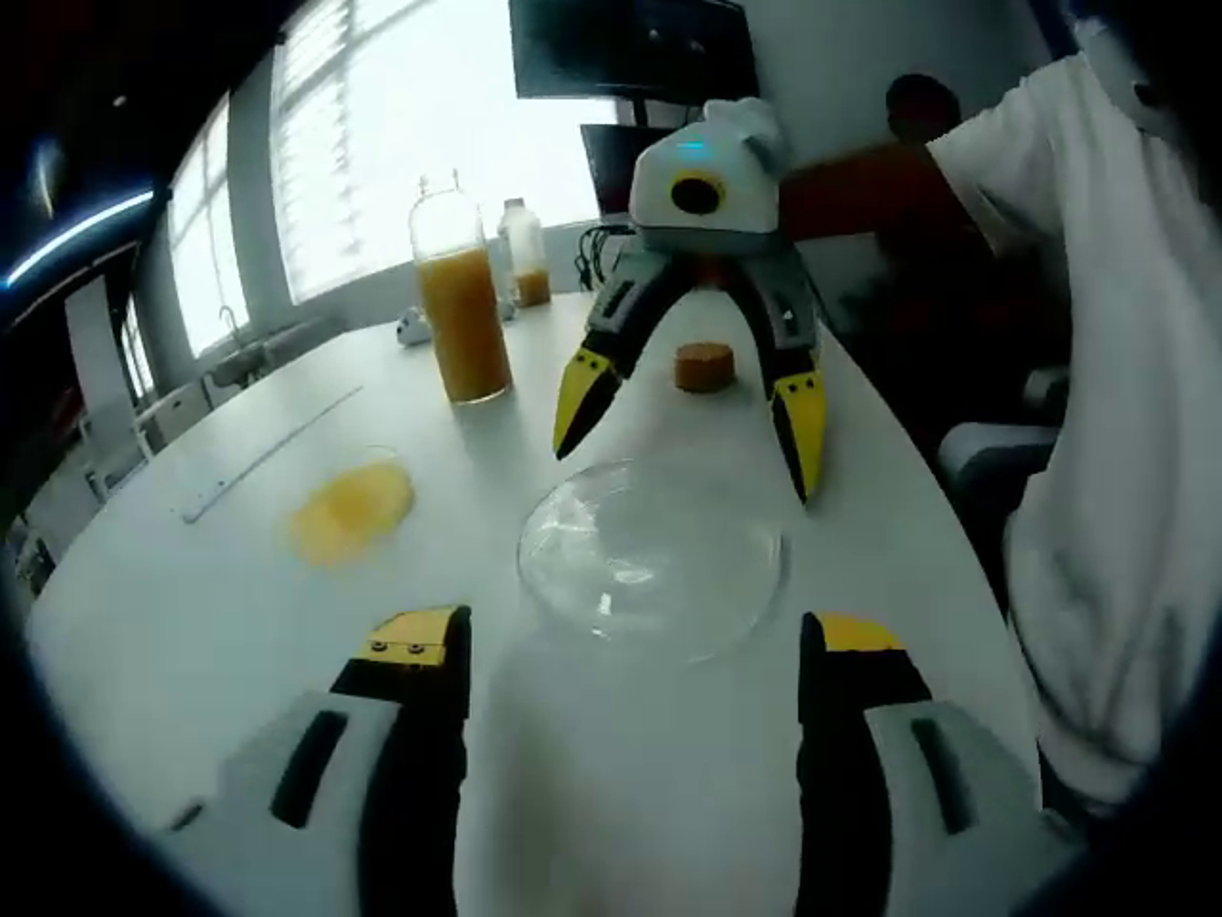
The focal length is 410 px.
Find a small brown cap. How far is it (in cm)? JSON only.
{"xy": [705, 365], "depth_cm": 29.7}
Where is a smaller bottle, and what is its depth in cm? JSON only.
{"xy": [524, 253], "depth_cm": 67.0}
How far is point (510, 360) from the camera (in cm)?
45.3
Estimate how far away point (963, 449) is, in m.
0.344
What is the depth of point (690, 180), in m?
0.169
